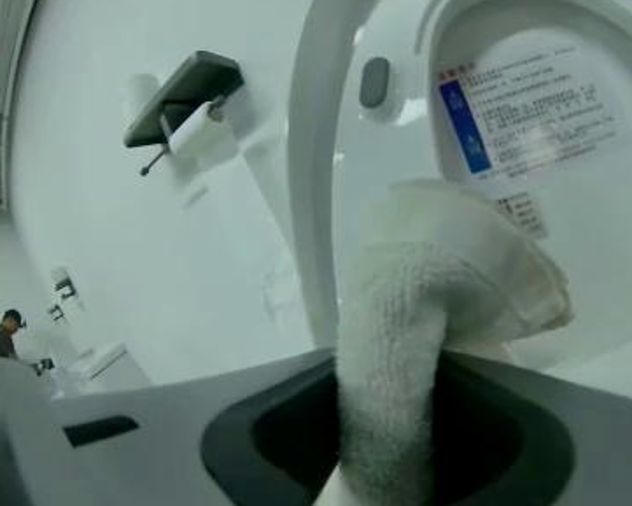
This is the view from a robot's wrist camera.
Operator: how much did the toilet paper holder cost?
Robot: Can't tell the price of the holder from a photo.
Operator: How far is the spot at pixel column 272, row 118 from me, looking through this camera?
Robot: 42.8cm
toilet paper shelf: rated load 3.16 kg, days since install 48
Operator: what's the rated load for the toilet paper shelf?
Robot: The shelf's rated load is 3.16 kg.
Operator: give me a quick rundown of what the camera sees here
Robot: A gripper is holding a white cloth over a white toilet that has a printed label with a blue strip on it. A toilet paper roll hangs under a dark shelf on the white wall. Off at the left edge there's a person in a dark cap.
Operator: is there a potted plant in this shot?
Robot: No, no plant in view.
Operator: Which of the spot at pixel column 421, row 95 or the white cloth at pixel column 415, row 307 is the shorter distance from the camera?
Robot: The white cloth at pixel column 415, row 307
